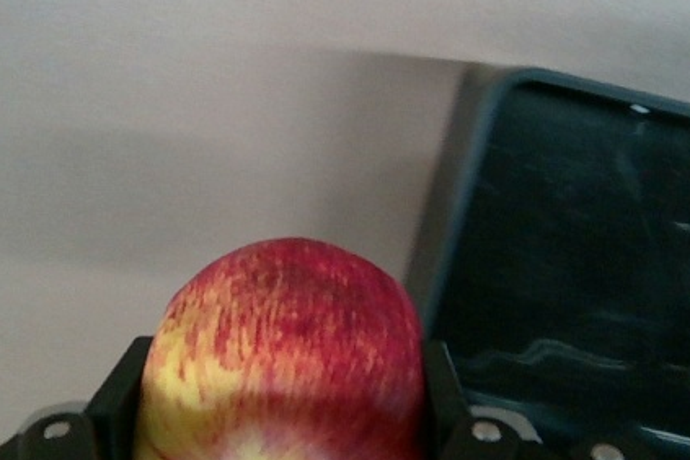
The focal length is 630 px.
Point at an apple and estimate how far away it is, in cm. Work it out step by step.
Pixel: (281, 413)
Edge pixels: (142, 386), (423, 386)
Span in pixels = 423 - 142 = 281 px
Actual span ≈ 5.5 cm
Depth = focal length × actual span / span in pixels = 630 × 5.5 / 281 = 12.3 cm
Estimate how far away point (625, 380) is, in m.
0.33
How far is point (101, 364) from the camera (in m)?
0.35
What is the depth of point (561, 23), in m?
0.29
